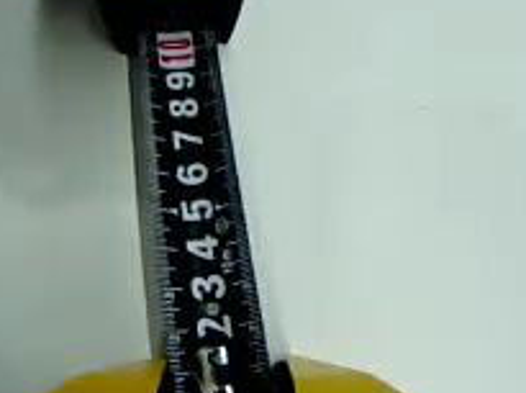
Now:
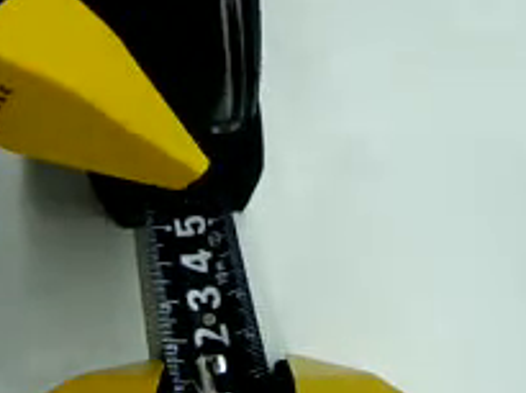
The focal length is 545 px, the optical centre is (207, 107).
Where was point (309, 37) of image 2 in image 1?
out of view
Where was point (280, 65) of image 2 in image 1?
out of view
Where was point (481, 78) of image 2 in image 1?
out of view
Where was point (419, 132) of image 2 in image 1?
[395, 0]
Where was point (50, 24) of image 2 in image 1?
out of view
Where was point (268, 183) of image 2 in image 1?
[259, 30]
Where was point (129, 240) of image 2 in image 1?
[135, 71]
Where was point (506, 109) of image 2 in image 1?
out of view
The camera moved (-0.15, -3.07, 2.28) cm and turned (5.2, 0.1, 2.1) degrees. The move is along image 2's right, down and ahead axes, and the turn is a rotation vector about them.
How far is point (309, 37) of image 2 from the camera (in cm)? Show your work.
Same point in image 1: out of view, so can't triangulate
Estimated depth ≈ 18.2 cm
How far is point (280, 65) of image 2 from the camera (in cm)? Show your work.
Same point in image 1: out of view, so can't triangulate
Estimated depth ≈ 17.6 cm
